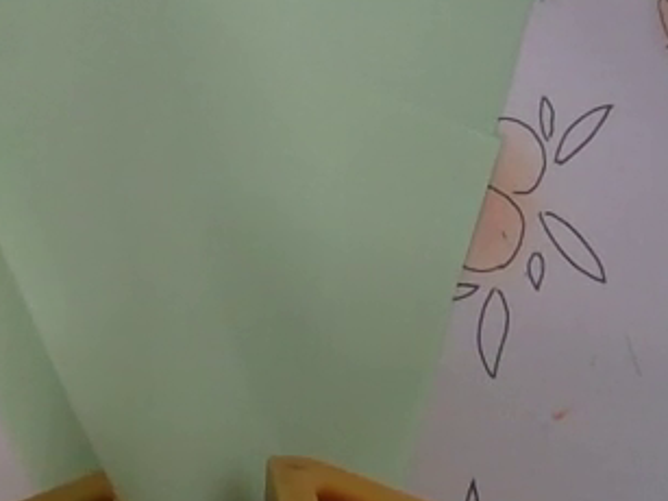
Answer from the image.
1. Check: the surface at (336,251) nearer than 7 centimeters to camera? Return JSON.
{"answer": false}
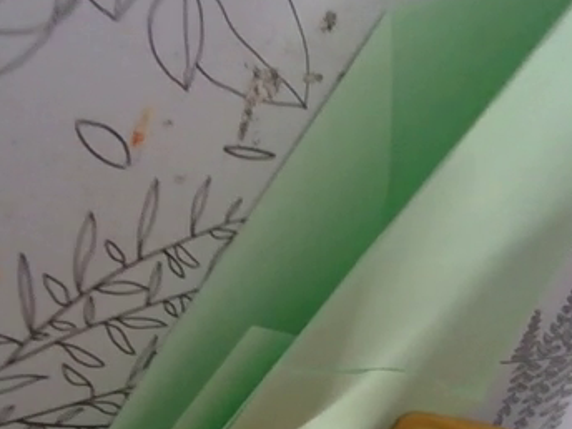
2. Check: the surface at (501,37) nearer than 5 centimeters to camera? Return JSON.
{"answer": false}
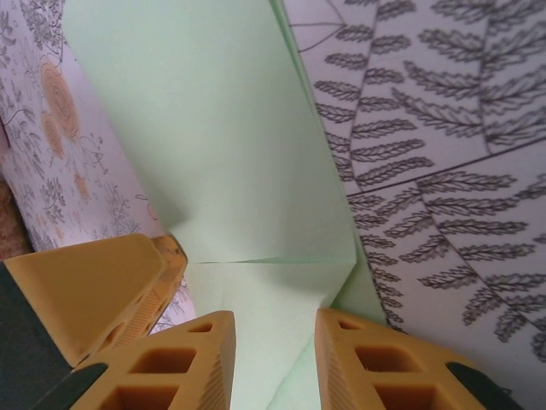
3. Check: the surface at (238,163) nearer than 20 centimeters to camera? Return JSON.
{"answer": true}
